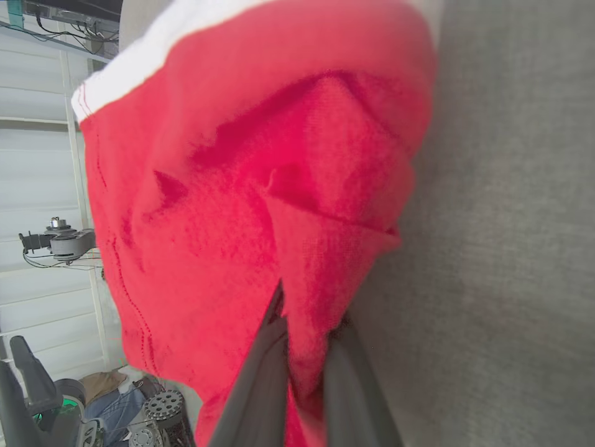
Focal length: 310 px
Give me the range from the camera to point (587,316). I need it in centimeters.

about 7.1 centimeters

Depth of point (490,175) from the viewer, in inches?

about 3.6 inches

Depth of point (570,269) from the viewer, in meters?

about 0.074 meters

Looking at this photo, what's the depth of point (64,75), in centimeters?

about 188.2 centimeters

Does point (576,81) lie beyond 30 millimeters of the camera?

yes

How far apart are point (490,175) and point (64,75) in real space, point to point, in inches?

about 97.2 inches

